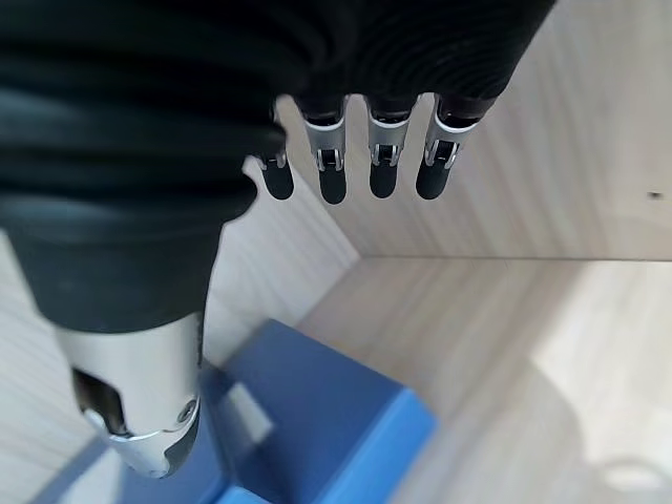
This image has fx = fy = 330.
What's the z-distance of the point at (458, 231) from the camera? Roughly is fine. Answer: 306 mm
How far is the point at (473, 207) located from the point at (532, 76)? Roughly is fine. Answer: 117 mm
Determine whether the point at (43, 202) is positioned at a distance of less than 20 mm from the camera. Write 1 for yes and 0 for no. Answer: 0
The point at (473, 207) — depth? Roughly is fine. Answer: 276 mm
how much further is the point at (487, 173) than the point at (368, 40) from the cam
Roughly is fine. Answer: 180 mm
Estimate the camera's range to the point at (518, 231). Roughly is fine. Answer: 265 mm
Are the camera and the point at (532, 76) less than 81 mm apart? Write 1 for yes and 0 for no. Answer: 0
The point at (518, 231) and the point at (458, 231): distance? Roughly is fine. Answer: 51 mm
